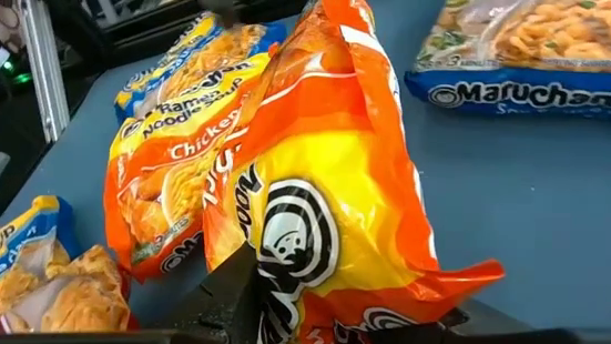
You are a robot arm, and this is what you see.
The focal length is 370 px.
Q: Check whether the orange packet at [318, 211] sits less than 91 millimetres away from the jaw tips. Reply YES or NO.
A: YES.
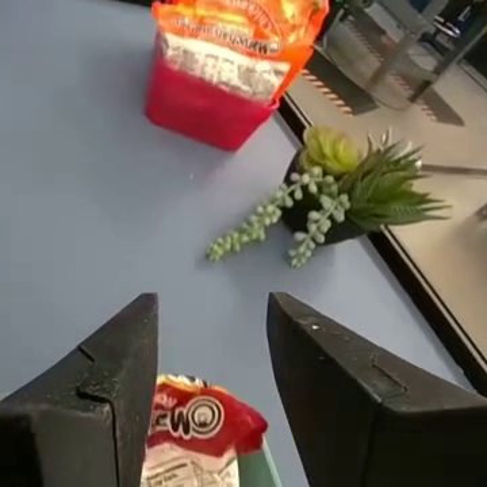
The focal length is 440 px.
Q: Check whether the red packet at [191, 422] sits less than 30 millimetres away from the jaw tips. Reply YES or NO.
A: NO.
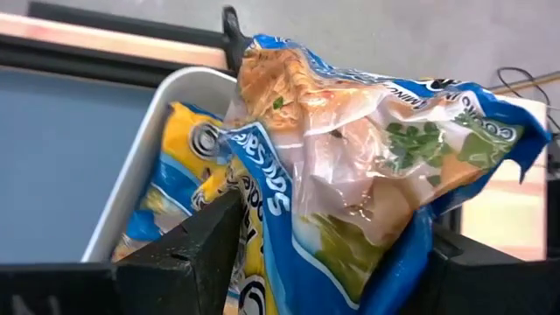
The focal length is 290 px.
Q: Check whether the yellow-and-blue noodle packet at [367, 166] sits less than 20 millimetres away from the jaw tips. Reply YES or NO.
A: NO.
